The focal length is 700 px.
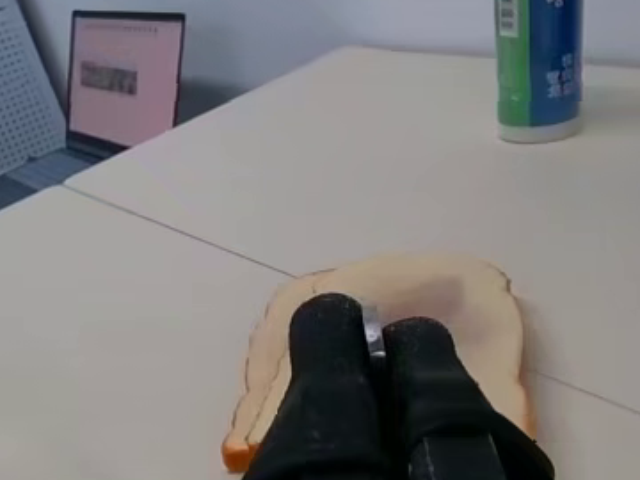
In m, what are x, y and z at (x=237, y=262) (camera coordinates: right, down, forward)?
(-0.053, 0.015, 0.449)

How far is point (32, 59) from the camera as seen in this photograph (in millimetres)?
1457

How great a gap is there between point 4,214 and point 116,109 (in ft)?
1.640

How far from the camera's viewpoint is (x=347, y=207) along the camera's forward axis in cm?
48.7

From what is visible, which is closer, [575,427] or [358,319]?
[358,319]

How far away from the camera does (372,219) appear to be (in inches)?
18.25

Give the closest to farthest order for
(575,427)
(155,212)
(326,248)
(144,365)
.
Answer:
(575,427) < (144,365) < (326,248) < (155,212)

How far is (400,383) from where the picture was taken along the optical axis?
80mm

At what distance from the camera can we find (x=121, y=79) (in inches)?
41.86

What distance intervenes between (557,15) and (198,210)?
0.922 ft

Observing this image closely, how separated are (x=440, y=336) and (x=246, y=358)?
27.3 cm

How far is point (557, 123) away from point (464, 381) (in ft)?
1.517

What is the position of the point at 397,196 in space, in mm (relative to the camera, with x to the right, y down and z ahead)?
(53, -29, 485)

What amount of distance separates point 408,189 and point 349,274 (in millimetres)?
150

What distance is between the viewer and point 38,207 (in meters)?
0.608

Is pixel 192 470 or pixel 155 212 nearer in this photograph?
pixel 192 470

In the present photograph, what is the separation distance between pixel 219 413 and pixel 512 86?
1.038 feet

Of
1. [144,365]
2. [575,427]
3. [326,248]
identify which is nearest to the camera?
[575,427]

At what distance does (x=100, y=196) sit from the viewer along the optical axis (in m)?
0.599

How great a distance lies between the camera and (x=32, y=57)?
1.456m

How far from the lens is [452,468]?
64 millimetres

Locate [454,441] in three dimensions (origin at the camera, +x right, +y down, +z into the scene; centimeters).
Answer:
(1.3, 2.0, 6.7)

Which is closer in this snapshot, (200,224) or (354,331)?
(354,331)
